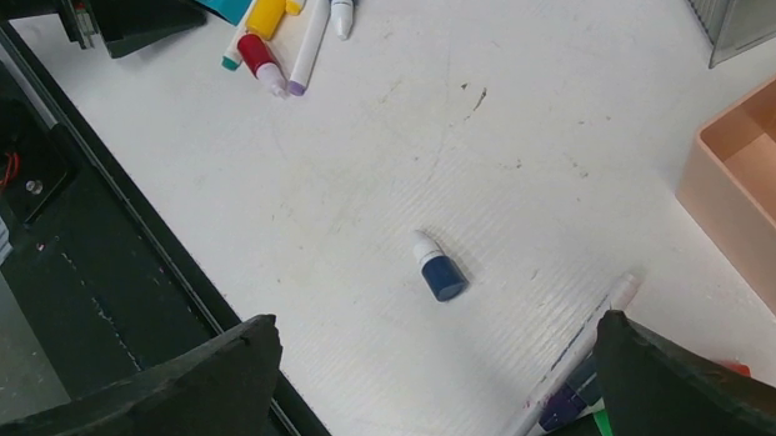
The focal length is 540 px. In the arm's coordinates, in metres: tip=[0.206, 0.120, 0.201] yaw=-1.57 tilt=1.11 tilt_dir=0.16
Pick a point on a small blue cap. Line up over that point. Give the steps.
Small blue cap: at (445, 279)
Going straight down, the gripper lands at: (535, 353)
Error right in the picture ≈ -0.051 m
Error up in the picture ≈ 0.045 m
Picture right, in the arm's axes = (cos(yaw), sin(yaw)) = (cos(-1.57), sin(-1.57)) = (0.001, -1.000)
Picture up, in the arm's axes = (-sin(yaw), cos(yaw)) = (1.000, 0.001)
Move = error right × picture right + error up × picture up = -0.051 × (0.001, -1.000) + 0.045 × (1.000, 0.001) = (0.045, 0.051) m
New position = tip + move = (0.206, 0.120) + (0.045, 0.051) = (0.251, 0.171) m
Distance to move = √(0.045² + 0.051²) = 0.068 m
Already lined up (within 0.02 m)? 0.068 ≥ 0.02, so no
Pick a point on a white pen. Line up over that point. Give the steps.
White pen: at (530, 404)
Going straight down, the gripper lands at: (535, 353)
Error right in the picture ≈ -0.003 m
Error up in the picture ≈ -0.029 m
Picture right, in the arm's axes = (cos(yaw), sin(yaw)) = (cos(-1.57), sin(-1.57)) = (0.001, -1.000)
Picture up, in the arm's axes = (-sin(yaw), cos(yaw)) = (1.000, 0.001)
Move = error right × picture right + error up × picture up = -0.003 × (0.001, -1.000) + (-0.029) × (1.000, 0.001) = (-0.029, 0.003) m
New position = tip + move = (0.206, 0.120) + (-0.029, 0.003) = (0.177, 0.123) m
Distance to move = √((-0.029)² + 0.003²) = 0.029 m
Already lined up (within 0.02 m)? 0.029 ≥ 0.02, so no
